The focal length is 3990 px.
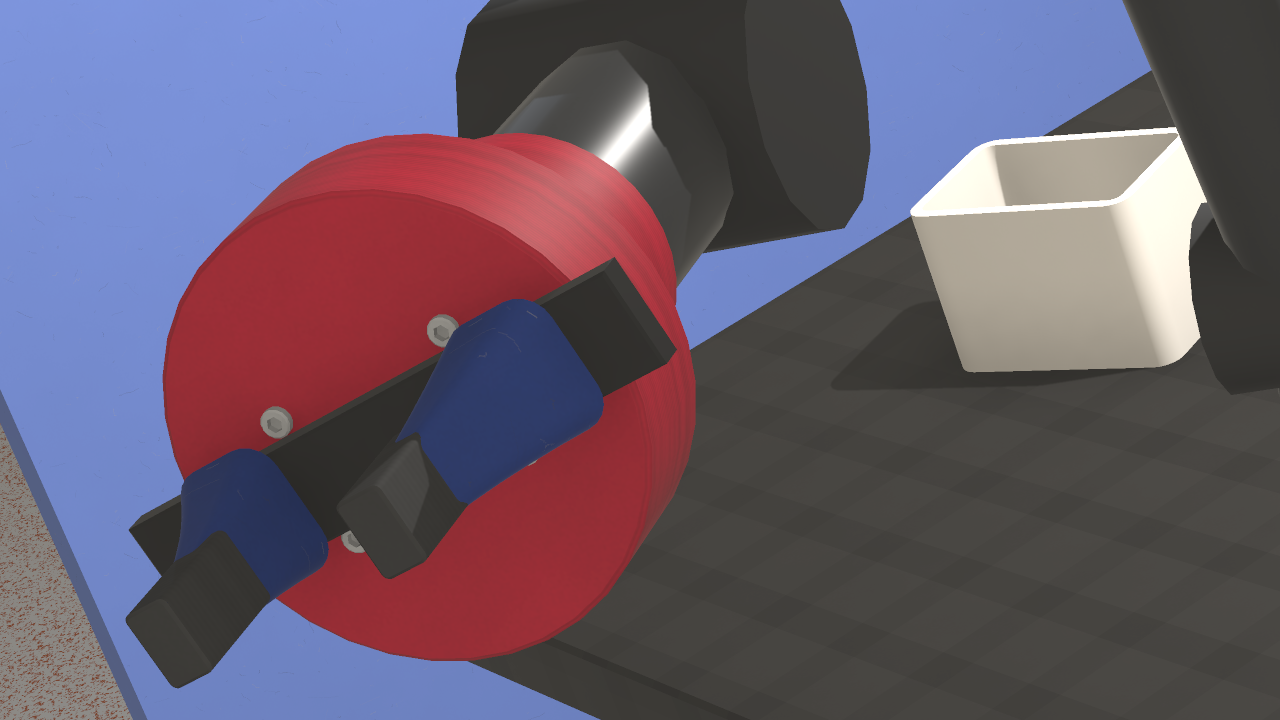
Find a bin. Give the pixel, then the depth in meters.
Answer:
(1065, 251), 1.403 meters

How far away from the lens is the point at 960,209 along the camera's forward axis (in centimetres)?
142.5

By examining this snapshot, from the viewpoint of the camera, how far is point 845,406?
146.6 cm

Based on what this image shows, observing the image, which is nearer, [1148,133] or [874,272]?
[1148,133]

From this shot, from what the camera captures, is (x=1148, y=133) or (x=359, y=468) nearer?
(x=359, y=468)

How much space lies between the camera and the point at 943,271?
143.8 cm

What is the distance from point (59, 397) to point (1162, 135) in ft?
1.776

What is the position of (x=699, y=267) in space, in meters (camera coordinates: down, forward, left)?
(-0.044, 1.897, -0.028)

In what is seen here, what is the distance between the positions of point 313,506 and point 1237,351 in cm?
48.9

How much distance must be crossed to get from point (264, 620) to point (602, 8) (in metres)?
1.116

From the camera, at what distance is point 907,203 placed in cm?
195.7

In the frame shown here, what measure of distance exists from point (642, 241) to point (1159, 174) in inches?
30.53

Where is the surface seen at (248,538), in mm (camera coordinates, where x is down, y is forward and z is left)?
(27, 598, 59)

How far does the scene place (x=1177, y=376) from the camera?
139.5cm

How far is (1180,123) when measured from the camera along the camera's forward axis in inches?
40.31

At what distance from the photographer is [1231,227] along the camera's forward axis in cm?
104.0

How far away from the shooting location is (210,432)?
0.620m

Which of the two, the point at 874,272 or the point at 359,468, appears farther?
the point at 874,272
